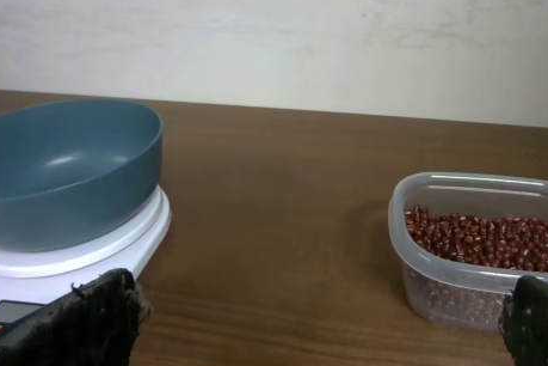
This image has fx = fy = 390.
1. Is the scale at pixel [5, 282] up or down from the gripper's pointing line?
The gripper should go down.
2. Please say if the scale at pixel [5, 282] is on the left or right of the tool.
The scale at pixel [5, 282]? left.
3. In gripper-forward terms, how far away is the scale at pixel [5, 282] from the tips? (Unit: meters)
0.143 m from the fingertips.
